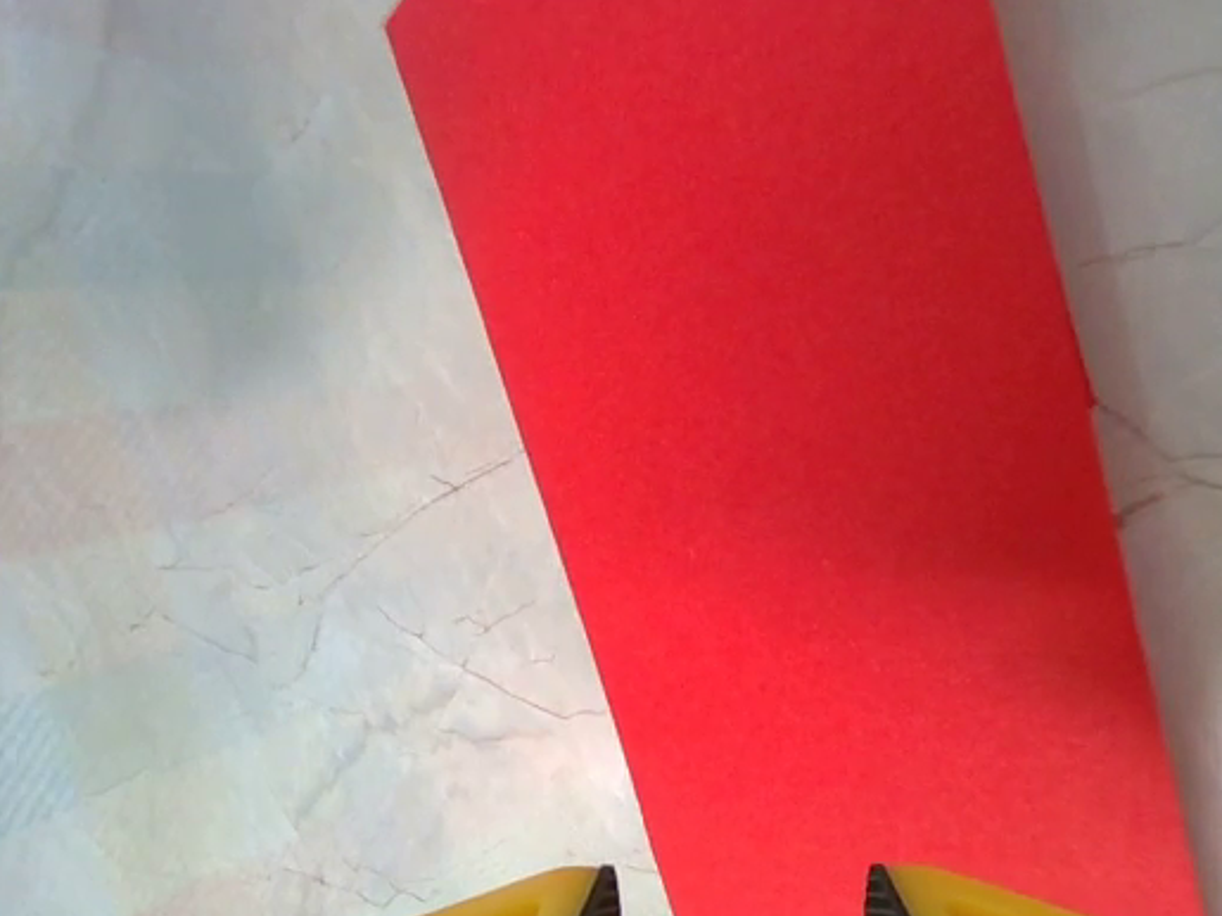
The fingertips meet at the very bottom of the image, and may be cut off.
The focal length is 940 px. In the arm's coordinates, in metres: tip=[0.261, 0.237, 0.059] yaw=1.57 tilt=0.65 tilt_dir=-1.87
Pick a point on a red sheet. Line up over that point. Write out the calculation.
Red sheet: pixel (746, 212)
Where the gripper would land: (952, 725)
Gap right in the picture ≈ -0.035 m
Gap up in the picture ≈ 0.071 m
Picture right, in the arm's axes = (cos(yaw), sin(yaw)) = (cos(1.57), sin(1.57)) = (0.001, 1.000)
Picture up, in the arm's axes = (-sin(yaw), cos(yaw)) = (-1.000, 0.001)
Move = gap right × picture right + gap up × picture up = -0.035 × (0.001, 1.000) + 0.071 × (-1.000, 0.001) = (-0.071, -0.035) m
Target = tip + move = (0.261, 0.237) + (-0.071, -0.035) = (0.190, 0.202) m
Length of the move = √((-0.071)² + (-0.035)²) = 0.079 m
Lined up before the move (within 0.02 m)? 0.079 ≥ 0.02, so no
